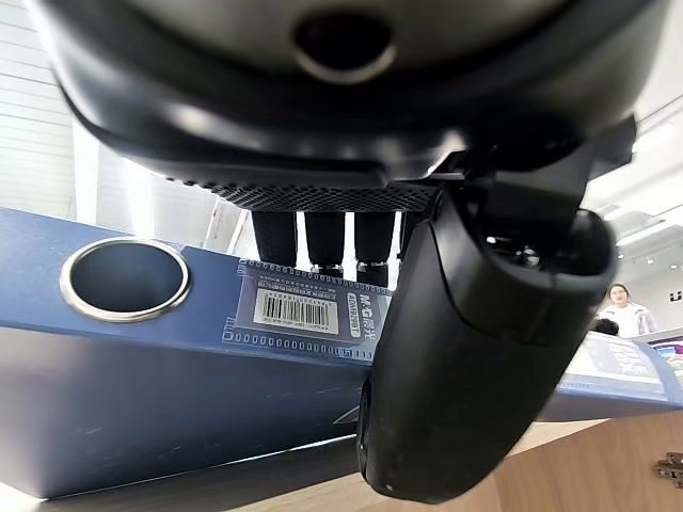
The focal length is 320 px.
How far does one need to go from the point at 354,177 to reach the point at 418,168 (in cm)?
1.2

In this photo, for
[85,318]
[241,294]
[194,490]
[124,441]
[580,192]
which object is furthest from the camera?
[194,490]

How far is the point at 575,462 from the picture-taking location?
56.2cm

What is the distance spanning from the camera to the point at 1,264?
8.6 centimetres

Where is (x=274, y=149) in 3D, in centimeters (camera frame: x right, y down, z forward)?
(-1.6, -2.3, 6.2)

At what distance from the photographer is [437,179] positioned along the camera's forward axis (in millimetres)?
70

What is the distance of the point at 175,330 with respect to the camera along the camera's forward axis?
0.094 meters

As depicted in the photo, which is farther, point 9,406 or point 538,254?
point 9,406

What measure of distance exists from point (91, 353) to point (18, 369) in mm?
23

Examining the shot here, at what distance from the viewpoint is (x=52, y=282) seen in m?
0.090

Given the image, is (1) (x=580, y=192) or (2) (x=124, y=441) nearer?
(1) (x=580, y=192)

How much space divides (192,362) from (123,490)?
120mm

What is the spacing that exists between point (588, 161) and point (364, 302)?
0.256 ft

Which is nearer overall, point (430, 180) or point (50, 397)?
point (430, 180)

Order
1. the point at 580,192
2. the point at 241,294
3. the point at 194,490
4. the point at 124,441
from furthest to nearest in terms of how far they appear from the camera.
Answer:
the point at 194,490
the point at 124,441
the point at 241,294
the point at 580,192

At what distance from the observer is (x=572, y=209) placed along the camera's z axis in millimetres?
64

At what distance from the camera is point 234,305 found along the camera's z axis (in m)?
0.106

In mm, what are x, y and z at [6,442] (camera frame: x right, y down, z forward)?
(-130, 65, 116)

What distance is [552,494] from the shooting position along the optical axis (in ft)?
1.926

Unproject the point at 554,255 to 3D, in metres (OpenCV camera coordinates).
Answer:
(0.043, -0.003, 0.070)

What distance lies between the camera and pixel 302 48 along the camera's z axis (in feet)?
0.171

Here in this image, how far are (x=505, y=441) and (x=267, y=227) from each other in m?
0.102
